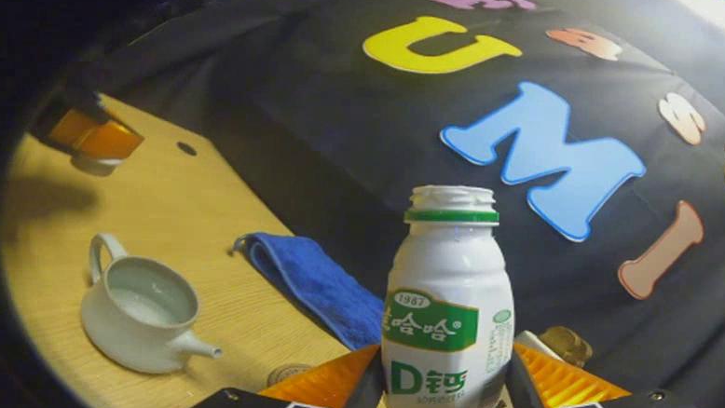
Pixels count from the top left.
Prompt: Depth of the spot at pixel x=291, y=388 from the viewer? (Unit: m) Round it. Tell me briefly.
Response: The estimated depth of the spot at pixel x=291, y=388 from the camera is 0.08 meters.

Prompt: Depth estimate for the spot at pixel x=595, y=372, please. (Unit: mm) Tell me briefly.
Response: From the lens, the spot at pixel x=595, y=372 is about 347 millimeters away.

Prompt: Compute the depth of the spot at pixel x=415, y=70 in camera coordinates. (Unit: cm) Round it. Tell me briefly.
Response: The spot at pixel x=415, y=70 lies at roughly 49 centimeters from the camera.

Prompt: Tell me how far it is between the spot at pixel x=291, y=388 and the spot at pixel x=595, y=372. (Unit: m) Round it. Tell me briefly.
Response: The spot at pixel x=291, y=388 and the spot at pixel x=595, y=372 are 0.69 meters apart.

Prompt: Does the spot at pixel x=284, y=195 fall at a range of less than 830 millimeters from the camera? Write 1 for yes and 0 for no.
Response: 1

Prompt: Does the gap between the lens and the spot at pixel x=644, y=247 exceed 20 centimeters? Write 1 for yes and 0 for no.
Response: 1

